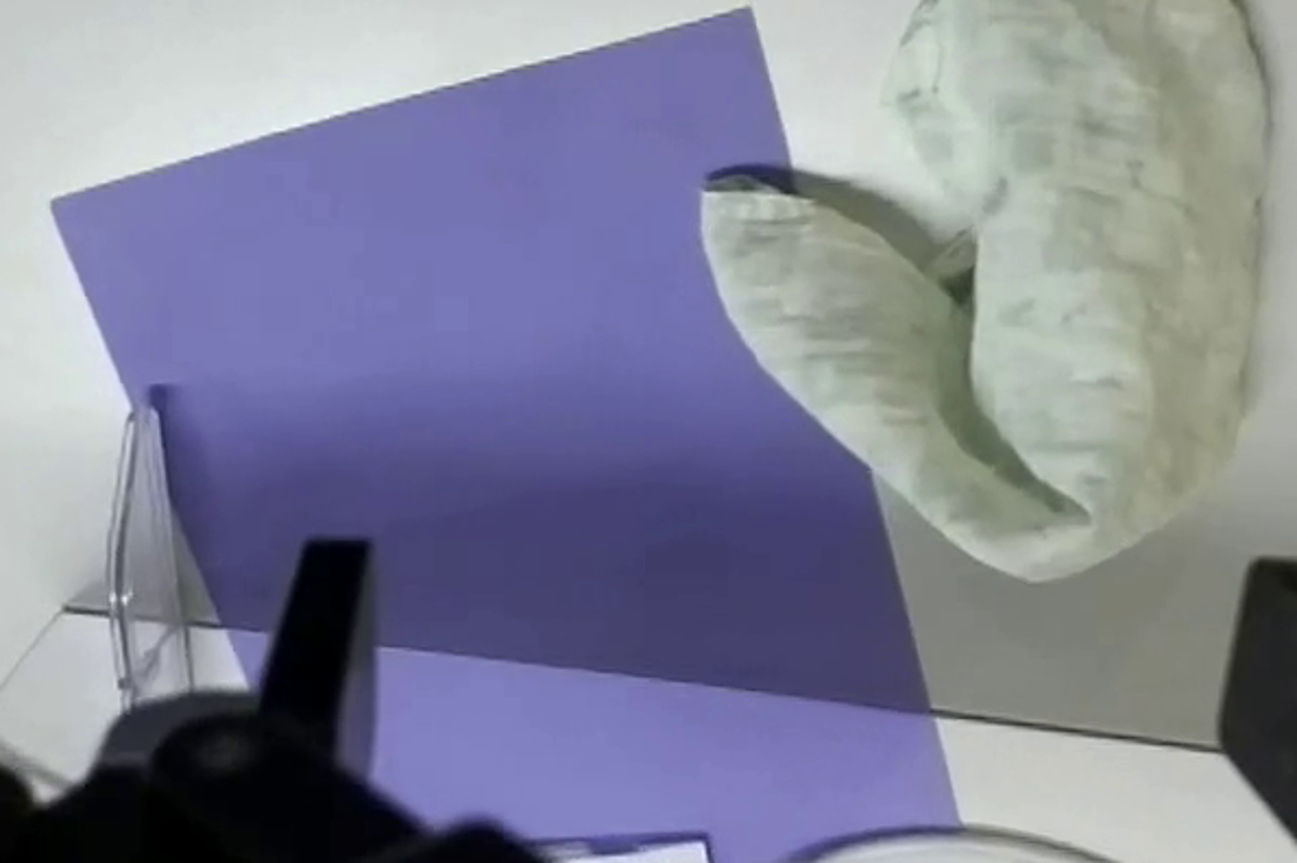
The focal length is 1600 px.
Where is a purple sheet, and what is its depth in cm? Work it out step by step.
Position in the image: (402, 290)
Edges: (401, 103), (549, 668)
Size in the image = sqrt((549 - 401)**2 + (668 - 103)**2) = 584 px
Real size ~ 22.2 cm
Distance from the camera = focal length * real size / size in the image = 1600 * 22.2 / 584 = 60.8 cm
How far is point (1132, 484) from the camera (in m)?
0.444
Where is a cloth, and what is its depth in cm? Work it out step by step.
Position in the image: (1021, 360)
Edges: (839, 440), (1260, 68)
Size in the image = sqrt((1260 - 839)**2 + (440 - 68)**2) = 562 px
Real size ~ 16.6 cm
Distance from the camera = focal length * real size / size in the image = 1600 * 16.6 / 562 = 47.3 cm
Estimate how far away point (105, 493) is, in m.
0.623
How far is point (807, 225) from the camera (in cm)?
51.2
